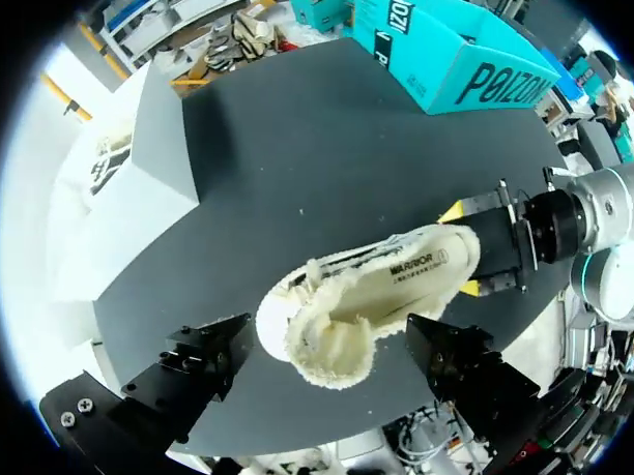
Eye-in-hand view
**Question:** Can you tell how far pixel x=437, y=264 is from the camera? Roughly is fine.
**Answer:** From the look of it, pixel x=437, y=264 is 21 cm from the camera.

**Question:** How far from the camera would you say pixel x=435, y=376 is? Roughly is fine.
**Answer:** From the viewpoint of this photo, pixel x=435, y=376 is 6 cm away.

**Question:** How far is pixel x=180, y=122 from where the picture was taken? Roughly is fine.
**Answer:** The depth of pixel x=180, y=122 is 31 cm.

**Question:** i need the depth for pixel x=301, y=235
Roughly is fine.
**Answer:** In this image, the depth of pixel x=301, y=235 is roughly 26 cm.

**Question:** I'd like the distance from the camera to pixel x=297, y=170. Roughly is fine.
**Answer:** The z-distance from the camera to pixel x=297, y=170 is 28 cm.

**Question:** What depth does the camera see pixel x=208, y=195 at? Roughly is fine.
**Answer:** The scene depth at pixel x=208, y=195 is 28 cm.

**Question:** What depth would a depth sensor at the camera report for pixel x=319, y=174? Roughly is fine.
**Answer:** Pixel x=319, y=174 lies at roughly 28 cm from the camera.

